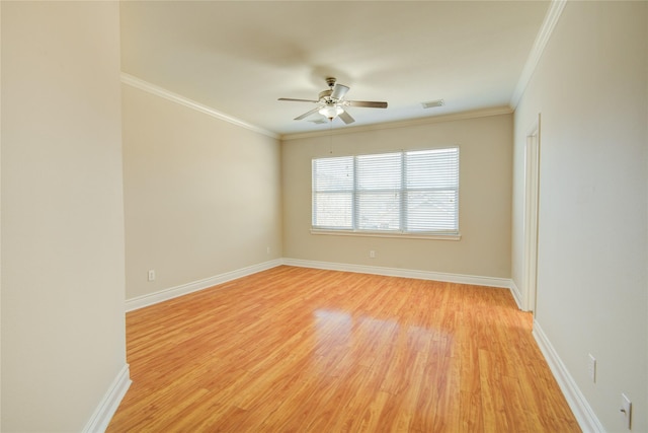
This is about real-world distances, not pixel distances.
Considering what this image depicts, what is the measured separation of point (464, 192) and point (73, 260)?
4767 mm

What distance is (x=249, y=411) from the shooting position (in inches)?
68.7

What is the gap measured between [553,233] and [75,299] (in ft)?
10.2

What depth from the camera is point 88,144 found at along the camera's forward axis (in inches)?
61.0

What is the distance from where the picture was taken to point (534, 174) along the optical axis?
3.15 metres

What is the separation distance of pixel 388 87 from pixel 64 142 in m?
3.26

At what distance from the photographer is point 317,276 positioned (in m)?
5.16

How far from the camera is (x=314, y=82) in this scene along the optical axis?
11.2 feet

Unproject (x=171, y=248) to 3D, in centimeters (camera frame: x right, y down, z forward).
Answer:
(-204, 43, 387)

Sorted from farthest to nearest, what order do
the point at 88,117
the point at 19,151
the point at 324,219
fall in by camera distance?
the point at 324,219
the point at 88,117
the point at 19,151

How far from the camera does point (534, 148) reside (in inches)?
126

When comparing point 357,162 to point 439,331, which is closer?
point 439,331

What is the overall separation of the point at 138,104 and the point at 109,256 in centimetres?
242

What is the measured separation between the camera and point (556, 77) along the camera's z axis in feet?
7.27

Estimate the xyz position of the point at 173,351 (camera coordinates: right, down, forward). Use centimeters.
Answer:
(-129, 115, 247)

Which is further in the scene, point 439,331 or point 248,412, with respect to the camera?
point 439,331

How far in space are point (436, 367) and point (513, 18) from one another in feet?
9.08

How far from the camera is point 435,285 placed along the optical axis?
4.55 m

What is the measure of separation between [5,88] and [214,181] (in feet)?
11.7

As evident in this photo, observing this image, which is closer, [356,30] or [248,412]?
[248,412]

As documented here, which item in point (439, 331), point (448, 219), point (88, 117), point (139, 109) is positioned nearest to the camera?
point (88, 117)

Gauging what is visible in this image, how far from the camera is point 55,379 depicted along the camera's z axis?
124cm

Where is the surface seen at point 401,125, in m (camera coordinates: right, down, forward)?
(1.35, -1.58, 5.03)
